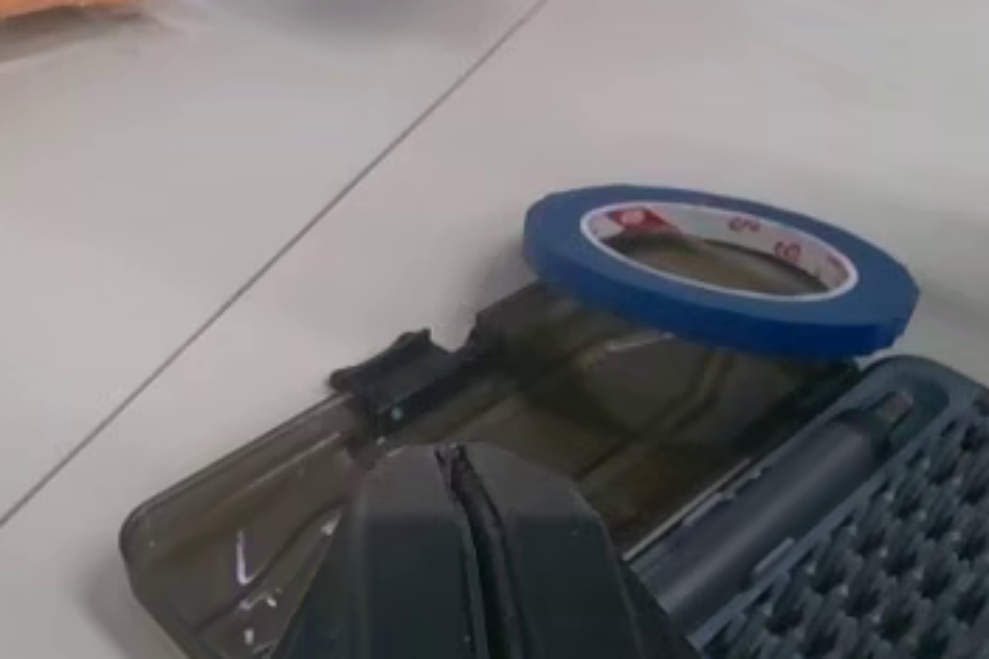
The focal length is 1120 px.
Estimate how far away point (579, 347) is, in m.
0.303
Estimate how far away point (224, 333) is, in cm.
32.7
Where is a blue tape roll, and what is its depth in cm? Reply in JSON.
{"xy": [866, 299], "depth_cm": 29.4}
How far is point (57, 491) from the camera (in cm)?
28.1
